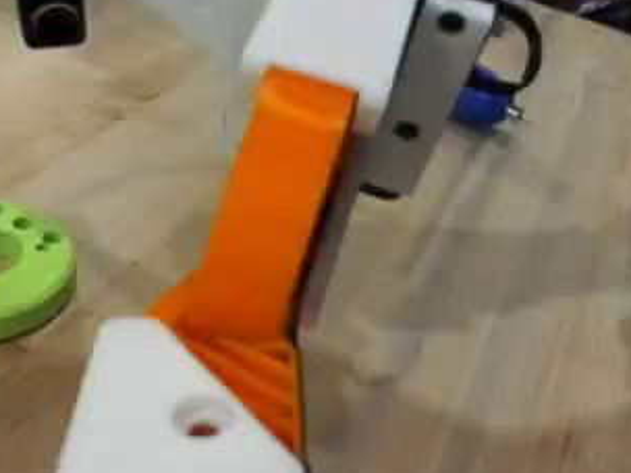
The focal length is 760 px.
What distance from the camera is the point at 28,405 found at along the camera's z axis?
0.331m

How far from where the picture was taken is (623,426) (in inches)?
15.52

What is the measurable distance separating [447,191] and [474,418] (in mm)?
201

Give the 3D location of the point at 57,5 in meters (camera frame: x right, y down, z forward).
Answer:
(-0.104, -0.093, 0.302)

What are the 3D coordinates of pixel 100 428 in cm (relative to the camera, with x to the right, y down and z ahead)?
(-3.1, 2.8, 10.8)

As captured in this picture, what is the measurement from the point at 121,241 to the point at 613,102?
1.642 feet

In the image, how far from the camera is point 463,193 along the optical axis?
538 millimetres

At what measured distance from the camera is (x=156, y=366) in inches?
4.72

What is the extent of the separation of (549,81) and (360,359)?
1.446 feet

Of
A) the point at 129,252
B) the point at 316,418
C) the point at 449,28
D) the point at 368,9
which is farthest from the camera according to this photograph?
the point at 129,252

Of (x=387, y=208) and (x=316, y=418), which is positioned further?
(x=387, y=208)

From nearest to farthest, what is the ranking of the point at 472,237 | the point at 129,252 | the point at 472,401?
the point at 472,401
the point at 129,252
the point at 472,237

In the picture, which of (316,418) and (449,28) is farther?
(316,418)

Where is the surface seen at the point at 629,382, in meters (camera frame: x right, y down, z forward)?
(0.174, 0.081, 0.421)

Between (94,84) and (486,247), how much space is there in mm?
307

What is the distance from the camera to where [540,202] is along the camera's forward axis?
21.71 inches

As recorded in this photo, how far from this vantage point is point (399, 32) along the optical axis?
16.6 centimetres

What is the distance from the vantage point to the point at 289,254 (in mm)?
132

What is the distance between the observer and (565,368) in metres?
0.419

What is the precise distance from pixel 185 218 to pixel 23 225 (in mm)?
96

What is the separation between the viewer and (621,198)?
0.577m

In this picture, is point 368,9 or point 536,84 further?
point 536,84

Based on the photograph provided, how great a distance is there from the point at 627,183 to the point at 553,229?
0.113 metres
